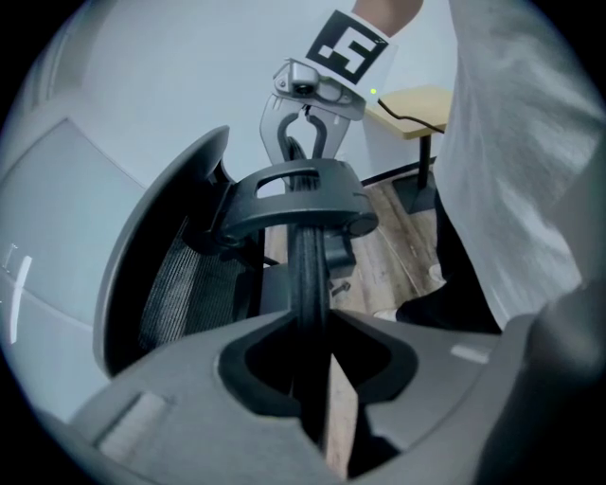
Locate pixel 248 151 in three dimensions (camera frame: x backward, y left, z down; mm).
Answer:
(-861, 399, -640)

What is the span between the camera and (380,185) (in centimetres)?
114.9

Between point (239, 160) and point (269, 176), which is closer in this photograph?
point (269, 176)

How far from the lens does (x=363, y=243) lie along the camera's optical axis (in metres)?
1.009

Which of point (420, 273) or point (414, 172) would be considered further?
point (414, 172)

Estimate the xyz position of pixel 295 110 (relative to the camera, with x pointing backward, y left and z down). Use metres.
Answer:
(-0.118, 0.010, -0.139)

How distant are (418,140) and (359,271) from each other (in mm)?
1127

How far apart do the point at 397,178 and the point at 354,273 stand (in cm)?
91.1

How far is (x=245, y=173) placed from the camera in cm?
100.2

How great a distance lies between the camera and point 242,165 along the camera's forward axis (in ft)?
3.091

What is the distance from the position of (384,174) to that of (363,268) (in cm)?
85.0

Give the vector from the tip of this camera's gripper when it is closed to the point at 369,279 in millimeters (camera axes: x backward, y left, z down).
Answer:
(-764, -413, 194)

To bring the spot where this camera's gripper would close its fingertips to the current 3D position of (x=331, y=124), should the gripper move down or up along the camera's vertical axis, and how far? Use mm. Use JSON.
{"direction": "up", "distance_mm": 189}

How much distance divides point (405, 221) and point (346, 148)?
2.274ft

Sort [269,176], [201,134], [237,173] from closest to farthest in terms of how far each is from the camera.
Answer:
[269,176] → [201,134] → [237,173]

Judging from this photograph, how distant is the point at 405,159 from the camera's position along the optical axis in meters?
0.953

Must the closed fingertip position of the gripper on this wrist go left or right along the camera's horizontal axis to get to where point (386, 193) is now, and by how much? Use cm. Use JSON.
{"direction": "right", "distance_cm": 68.0}

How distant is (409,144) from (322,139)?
4.032 ft

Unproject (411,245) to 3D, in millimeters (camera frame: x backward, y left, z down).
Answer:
(-822, -703, 23)

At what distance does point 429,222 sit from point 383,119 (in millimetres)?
747

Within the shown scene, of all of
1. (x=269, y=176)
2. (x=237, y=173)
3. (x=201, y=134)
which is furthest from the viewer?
(x=237, y=173)

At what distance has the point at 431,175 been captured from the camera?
2.918 ft

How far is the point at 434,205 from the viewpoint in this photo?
0.813 metres

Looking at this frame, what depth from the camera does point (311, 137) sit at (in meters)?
0.851

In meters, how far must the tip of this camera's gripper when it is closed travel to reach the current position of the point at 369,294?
0.873

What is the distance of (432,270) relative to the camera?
68.4 centimetres
